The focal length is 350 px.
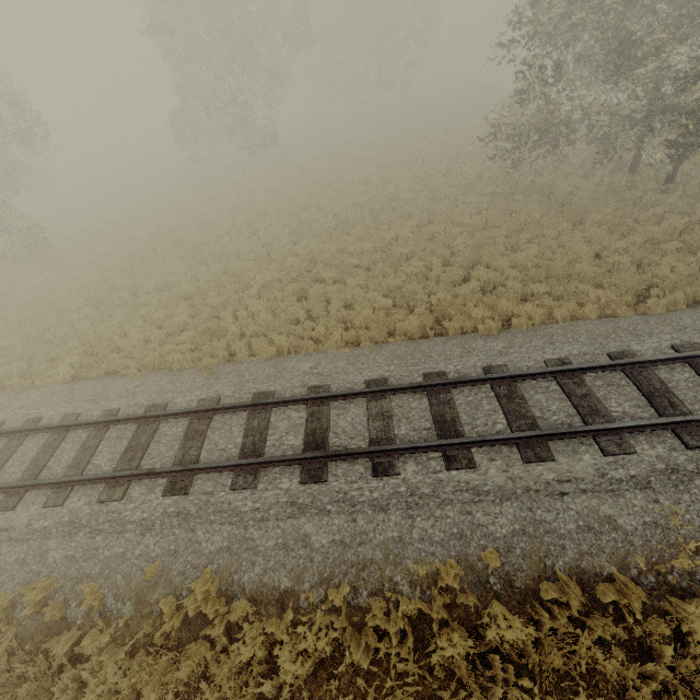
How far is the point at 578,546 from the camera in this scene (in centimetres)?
545

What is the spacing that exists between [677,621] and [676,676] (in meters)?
0.76

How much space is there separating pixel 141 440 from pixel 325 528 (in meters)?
4.83

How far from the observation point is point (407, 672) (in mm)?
5047

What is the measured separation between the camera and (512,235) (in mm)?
13883

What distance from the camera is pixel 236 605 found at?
541 cm

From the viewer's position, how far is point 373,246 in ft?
47.7

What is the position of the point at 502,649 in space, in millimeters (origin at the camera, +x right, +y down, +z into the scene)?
(2146, 4207, 4922)

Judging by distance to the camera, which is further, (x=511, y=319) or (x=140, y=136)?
(x=140, y=136)

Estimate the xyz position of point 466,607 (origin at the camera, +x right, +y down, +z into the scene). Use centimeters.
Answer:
(178, 394, 536)

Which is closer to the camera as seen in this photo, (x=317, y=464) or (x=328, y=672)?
(x=328, y=672)

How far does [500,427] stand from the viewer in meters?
7.00

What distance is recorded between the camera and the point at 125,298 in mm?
13758

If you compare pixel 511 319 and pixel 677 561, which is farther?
pixel 511 319

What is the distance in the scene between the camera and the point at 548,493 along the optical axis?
19.8 ft

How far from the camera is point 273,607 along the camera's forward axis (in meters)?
5.65

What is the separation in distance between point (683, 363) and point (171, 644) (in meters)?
11.1

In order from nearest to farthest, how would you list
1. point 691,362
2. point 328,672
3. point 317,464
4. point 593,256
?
1. point 328,672
2. point 317,464
3. point 691,362
4. point 593,256

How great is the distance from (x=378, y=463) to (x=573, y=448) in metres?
3.59

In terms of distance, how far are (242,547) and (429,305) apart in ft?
27.4

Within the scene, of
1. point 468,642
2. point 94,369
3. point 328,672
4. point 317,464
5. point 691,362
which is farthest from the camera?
point 94,369

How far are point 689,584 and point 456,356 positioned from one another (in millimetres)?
5477

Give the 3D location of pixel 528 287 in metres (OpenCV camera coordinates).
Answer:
(5.58, -1.96, 10.92)
